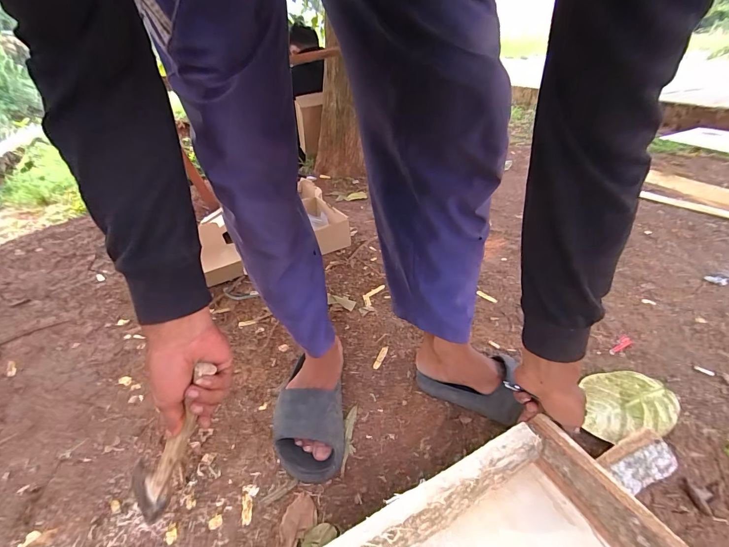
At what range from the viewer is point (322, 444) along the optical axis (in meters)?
0.571

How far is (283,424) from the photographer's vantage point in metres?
0.577

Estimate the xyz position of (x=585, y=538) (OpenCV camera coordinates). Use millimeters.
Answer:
(272, 326, 433)

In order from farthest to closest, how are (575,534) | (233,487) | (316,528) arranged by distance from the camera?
(233,487) > (316,528) > (575,534)

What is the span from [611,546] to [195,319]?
21.66 inches

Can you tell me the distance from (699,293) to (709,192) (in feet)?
2.292

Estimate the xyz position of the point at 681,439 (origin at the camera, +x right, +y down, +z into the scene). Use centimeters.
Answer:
(51.1, 26.7, 56.7)

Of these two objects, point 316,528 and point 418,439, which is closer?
point 316,528

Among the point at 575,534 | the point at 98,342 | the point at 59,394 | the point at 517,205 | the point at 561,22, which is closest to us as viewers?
the point at 561,22

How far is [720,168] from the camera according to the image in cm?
184.3

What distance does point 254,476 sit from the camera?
1.830 feet

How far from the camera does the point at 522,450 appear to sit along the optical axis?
1.552 ft

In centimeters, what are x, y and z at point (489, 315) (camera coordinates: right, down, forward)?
(29.6, 9.9, 83.2)

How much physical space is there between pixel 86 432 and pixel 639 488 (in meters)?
0.910

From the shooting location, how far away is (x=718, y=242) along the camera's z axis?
106.6cm

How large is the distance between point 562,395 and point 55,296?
131.9 cm

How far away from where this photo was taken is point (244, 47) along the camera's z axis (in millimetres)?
366

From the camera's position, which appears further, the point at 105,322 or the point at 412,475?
the point at 105,322

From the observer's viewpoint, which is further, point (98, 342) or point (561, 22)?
point (98, 342)

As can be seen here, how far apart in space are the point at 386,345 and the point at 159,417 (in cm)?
45.8

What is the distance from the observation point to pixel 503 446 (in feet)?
1.565

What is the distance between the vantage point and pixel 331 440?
0.565 metres

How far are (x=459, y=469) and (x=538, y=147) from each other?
39.3 cm
